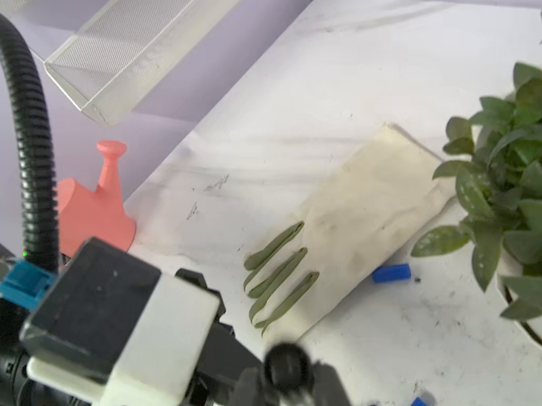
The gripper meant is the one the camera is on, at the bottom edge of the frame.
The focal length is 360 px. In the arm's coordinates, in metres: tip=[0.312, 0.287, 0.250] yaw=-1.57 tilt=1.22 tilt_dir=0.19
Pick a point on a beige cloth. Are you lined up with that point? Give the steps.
Beige cloth: at (380, 198)
Where the gripper would land if lowered vertically: (279, 385)
Error right in the picture: about 0.005 m
Error up in the picture: about 0.212 m
Picture right, in the arm's axes = (cos(yaw), sin(yaw)) = (cos(-1.57), sin(-1.57)) = (0.001, -1.000)
Picture up, in the arm's axes = (-sin(yaw), cos(yaw)) = (1.000, 0.001)
Move = error right * picture right + error up * picture up = 0.005 * (0.001, -1.000) + 0.212 * (1.000, 0.001) = (0.212, -0.005) m
Target = tip + move = (0.312, 0.287) + (0.212, -0.005) = (0.524, 0.282) m
Distance to move = sqrt(0.212^2 + (-0.005)^2) = 0.212 m
Lined up (within 0.02 m)? 0.212 >= 0.02, so no
